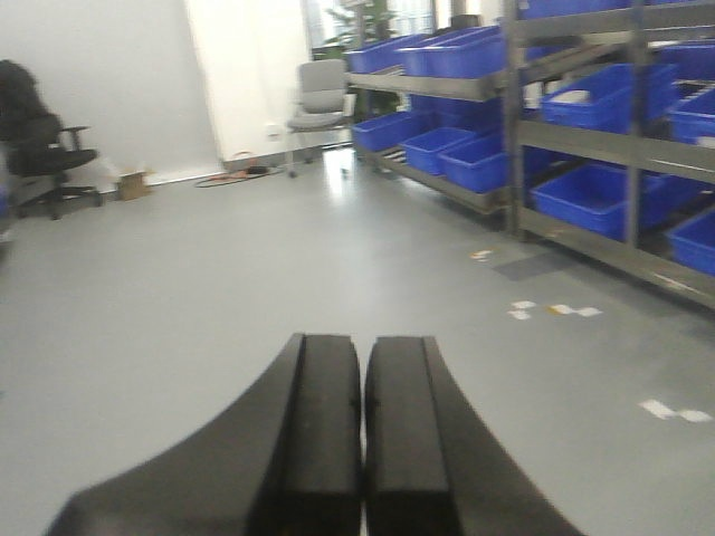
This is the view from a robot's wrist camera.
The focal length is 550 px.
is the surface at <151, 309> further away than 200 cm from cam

yep

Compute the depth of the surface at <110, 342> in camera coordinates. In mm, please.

roughly 2243 mm

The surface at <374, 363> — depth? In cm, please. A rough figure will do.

roughly 10 cm

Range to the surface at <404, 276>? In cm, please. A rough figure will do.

roughly 246 cm

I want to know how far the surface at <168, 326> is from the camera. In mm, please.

roughly 2312 mm

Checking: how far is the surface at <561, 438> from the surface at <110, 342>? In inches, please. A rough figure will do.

roughly 68 in

